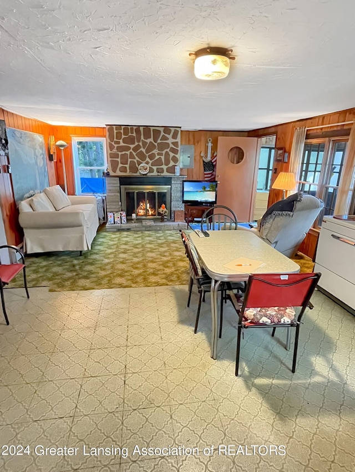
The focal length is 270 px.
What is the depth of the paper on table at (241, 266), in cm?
211.5
